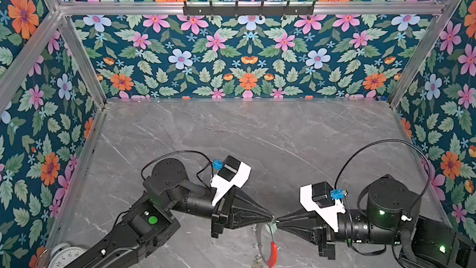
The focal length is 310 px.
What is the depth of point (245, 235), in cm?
88.8
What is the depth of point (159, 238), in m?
0.532
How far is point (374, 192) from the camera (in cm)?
46.7
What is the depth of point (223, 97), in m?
1.263
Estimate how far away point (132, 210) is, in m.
0.551
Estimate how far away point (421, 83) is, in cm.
110.9
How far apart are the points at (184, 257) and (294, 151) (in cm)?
50.0
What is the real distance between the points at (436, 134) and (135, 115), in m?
1.070
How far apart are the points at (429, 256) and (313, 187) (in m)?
0.191
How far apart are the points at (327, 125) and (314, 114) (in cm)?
7.3
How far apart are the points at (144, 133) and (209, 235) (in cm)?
45.8
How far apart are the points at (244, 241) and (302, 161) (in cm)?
34.2
